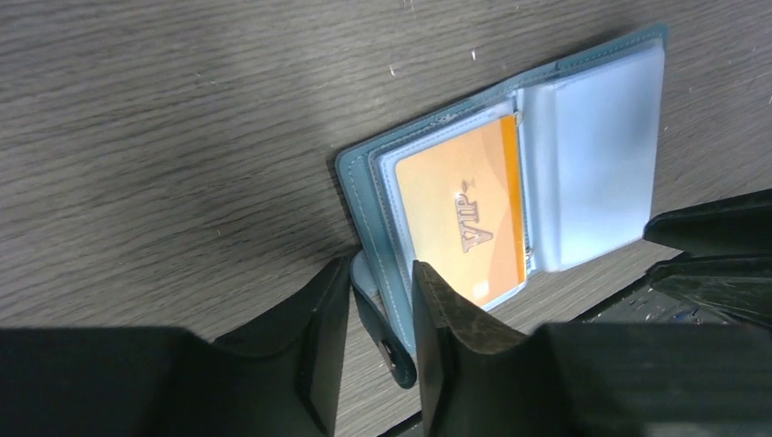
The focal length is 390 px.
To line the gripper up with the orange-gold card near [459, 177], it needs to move 0.032m to the right.
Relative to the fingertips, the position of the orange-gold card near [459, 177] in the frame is higher.
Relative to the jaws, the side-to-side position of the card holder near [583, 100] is 0.083m to the right.
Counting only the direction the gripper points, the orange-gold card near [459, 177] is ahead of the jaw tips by 0.029m.
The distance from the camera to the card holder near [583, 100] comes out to 0.158m.
